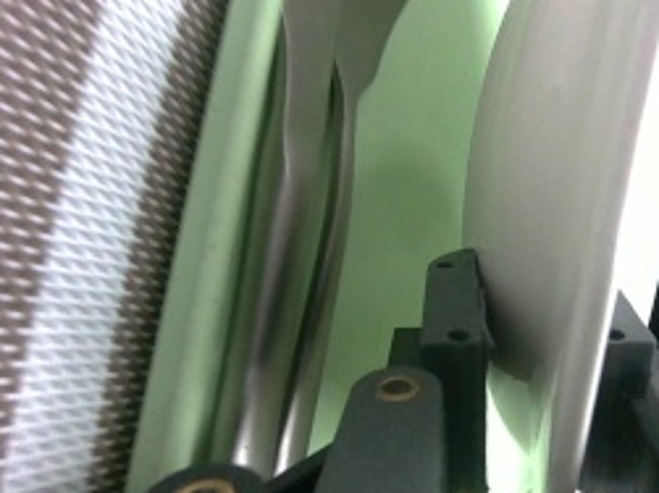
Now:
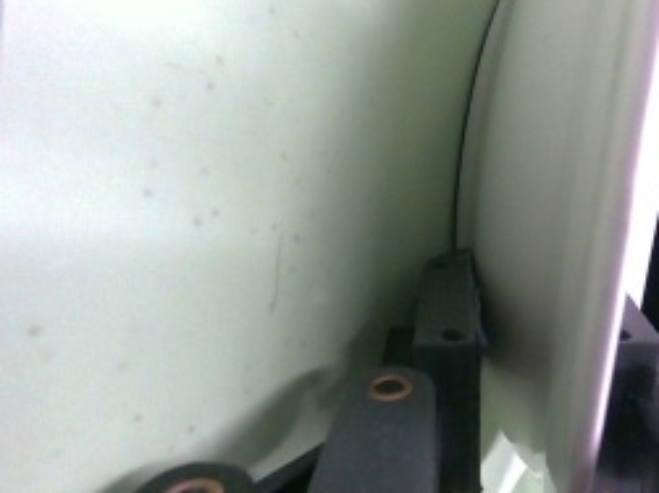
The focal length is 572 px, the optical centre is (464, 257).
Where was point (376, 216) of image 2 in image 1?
[414, 305]
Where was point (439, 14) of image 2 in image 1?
[443, 200]
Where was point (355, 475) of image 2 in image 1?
on the gripper
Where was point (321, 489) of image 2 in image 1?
on the gripper
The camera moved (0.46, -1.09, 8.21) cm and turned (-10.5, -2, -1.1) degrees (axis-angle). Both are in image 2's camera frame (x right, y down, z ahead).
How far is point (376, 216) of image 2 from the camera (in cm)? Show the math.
In image 1: (414, 305)
Lens distortion: small
Without the rotation = (414, 305) rotated by (10.5, 2, 1.1) degrees = (434, 199)
Shift in x = 434 - 376 = 58 px
Pixels from centre = 434 - 464 = -30 px
Depth = (focal length * move right - pixels from centre * move ahead) / shift = (572 * 0.46 - (-30) * 8.21) / 58 = (263.12 - (-246.3)) / 58 = 509.42 / 58 = 8.8 cm
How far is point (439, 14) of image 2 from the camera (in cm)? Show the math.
In image 1: (443, 200)
Lens distortion: small
Without the rotation = (443, 200) rotated by (10.5, 2, 1.1) degrees = (465, 91)
Shift in y = 91 - 14 = 77 px
Pixels from centre = 91 - 257 = -166 px
Depth = (focal length * move down - pixels from centre * move ahead) / shift = (572 * (-1.09) - (-166) * 8.21) / 77 = (-623.48 - (-1362.86)) / 77 = 739.38 / 77 = 9.6 cm
